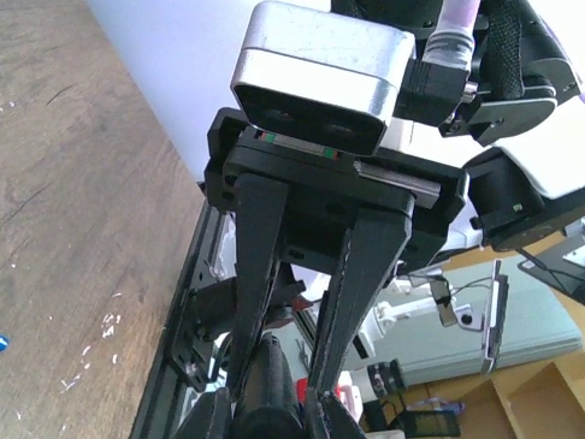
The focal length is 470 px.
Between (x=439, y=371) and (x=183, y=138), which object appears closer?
(x=183, y=138)

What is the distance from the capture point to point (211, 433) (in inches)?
2.74

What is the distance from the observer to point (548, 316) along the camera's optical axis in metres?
3.564

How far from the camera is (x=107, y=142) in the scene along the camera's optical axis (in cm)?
55.1

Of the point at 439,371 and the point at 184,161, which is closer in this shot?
the point at 184,161

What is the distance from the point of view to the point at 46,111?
46.0 cm

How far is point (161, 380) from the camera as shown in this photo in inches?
18.25

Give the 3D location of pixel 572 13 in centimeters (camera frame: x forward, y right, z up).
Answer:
(68.6, 38.5, 28.3)

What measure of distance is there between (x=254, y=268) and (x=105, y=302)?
31.9 centimetres

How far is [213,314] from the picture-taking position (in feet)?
1.788

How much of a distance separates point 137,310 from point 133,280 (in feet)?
0.111

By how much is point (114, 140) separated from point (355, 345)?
3.877 feet

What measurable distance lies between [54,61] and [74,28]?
0.313 feet

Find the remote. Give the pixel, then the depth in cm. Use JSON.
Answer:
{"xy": [266, 431], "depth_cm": 7.1}

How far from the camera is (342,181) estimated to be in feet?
0.574

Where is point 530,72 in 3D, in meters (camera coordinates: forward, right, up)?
(0.242, 0.117, 0.072)

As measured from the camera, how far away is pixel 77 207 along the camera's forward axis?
44.8cm

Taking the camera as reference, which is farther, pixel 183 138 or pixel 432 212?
pixel 183 138
